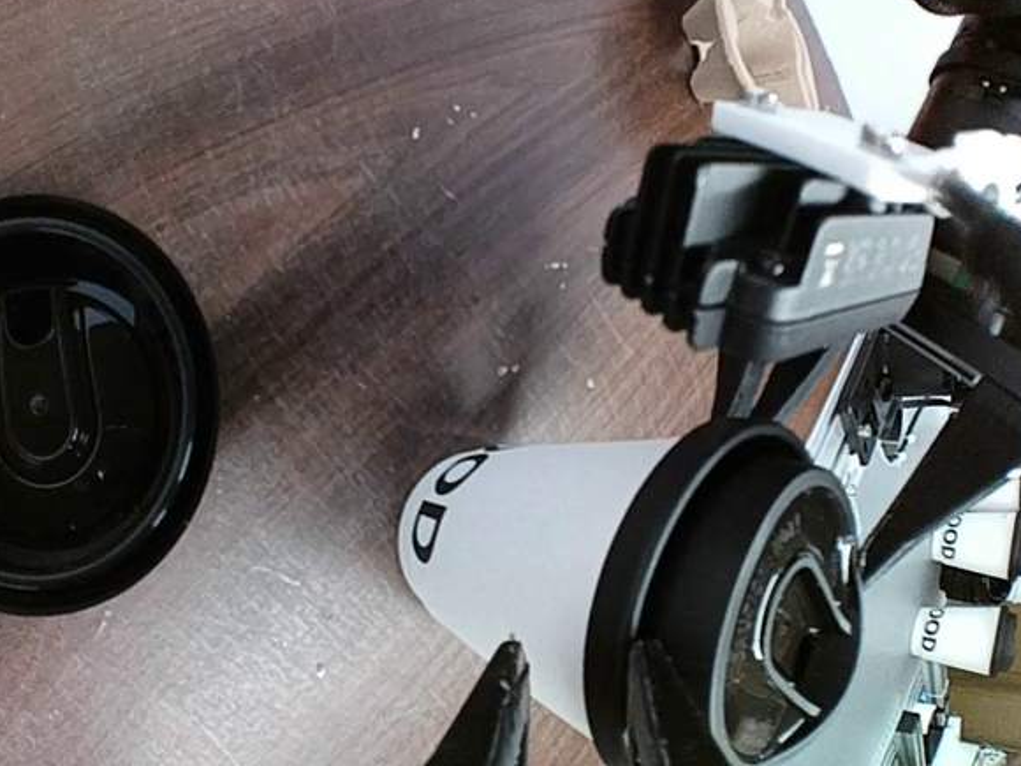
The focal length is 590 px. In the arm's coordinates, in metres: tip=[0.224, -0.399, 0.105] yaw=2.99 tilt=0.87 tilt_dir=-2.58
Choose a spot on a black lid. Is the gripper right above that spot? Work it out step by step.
Black lid: at (104, 368)
Spot straight below the gripper: (357, 553)
Error right in the image ≈ -0.077 m
Error up in the image ≈ 0.052 m
Image right, in the arm's axes = (cos(yaw), sin(yaw)) = (cos(2.99), sin(2.99)) = (-0.989, 0.151)
Image up, in the arm's axes = (-sin(yaw), cos(yaw)) = (-0.151, -0.989)
Move = error right · image right + error up · image up = -0.077 · (-0.989, 0.151) + 0.052 · (-0.151, -0.989) = (0.068, -0.063) m
Goal = tip + move = (0.224, -0.399) + (0.068, -0.063) = (0.292, -0.462) m
Length of the move = √(0.068² + (-0.063)²) = 0.093 m
Lined up (within 0.02 m)? 0.093 ≥ 0.02, so no
